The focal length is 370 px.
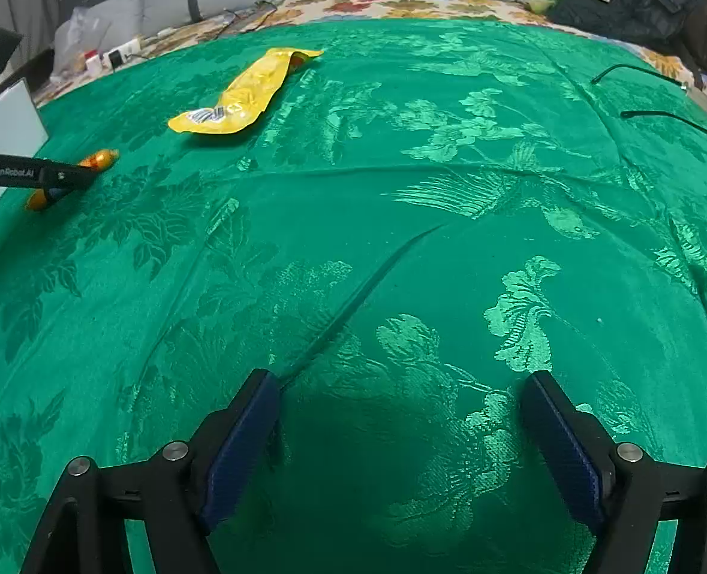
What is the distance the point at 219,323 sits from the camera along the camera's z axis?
0.468ft

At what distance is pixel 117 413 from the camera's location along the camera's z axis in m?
0.122

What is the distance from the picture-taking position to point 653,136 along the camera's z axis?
0.201 meters

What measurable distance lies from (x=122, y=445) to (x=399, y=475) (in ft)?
0.344

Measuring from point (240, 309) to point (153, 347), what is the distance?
0.043 m

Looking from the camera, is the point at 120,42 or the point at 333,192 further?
the point at 120,42

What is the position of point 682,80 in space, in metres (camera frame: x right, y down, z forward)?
(0.821, -0.533, 0.548)

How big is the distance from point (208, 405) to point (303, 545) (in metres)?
0.059

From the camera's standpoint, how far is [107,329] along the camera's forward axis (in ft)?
0.481

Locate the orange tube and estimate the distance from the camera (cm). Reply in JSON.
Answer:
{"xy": [101, 161], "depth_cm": 24.0}

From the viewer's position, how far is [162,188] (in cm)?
20.8

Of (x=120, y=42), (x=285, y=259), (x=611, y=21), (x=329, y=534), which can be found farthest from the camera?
(x=120, y=42)

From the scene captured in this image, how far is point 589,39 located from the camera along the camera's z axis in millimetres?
370

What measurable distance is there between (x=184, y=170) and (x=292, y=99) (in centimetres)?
10.1

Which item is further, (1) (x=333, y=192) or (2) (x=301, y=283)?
(1) (x=333, y=192)

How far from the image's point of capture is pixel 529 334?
124mm

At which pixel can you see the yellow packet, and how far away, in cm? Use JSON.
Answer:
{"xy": [245, 97], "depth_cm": 23.3}

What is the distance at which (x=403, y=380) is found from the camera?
121 millimetres

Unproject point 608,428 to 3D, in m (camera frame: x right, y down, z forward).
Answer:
(0.085, 0.049, 0.098)
